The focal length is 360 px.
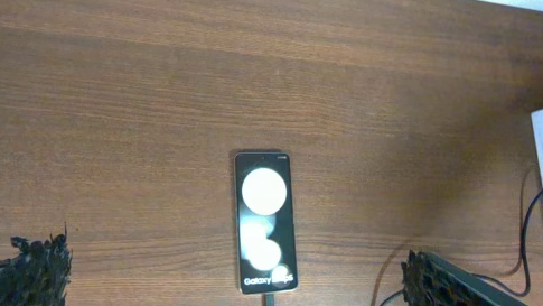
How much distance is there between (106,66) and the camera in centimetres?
42.6

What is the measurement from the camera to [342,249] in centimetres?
47.5

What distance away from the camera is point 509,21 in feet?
2.132

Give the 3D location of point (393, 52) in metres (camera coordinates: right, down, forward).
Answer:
(0.184, -0.154, 0.561)

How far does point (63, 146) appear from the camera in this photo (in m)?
0.395

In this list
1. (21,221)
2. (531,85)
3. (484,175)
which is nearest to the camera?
(21,221)

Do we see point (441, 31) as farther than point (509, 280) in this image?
Yes

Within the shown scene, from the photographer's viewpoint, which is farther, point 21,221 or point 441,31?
point 441,31

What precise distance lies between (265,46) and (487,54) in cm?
38.4

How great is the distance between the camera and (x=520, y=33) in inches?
25.67

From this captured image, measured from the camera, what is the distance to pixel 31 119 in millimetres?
390

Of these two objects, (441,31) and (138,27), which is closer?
(138,27)

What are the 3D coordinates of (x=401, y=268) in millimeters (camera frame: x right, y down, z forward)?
(169, 151, 495)

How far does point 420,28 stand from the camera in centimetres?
58.7

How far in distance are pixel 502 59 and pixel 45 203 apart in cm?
70.9

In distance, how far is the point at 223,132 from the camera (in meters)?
0.456

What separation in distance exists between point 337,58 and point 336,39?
0.030 m

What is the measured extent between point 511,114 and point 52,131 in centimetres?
66.9

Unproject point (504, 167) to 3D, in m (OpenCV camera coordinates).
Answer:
(0.354, 0.022, 0.581)

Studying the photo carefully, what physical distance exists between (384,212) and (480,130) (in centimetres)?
22.0

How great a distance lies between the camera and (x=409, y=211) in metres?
0.515

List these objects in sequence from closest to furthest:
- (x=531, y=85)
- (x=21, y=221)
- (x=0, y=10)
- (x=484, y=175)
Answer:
(x=21, y=221), (x=0, y=10), (x=484, y=175), (x=531, y=85)

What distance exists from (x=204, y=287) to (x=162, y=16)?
0.342 metres
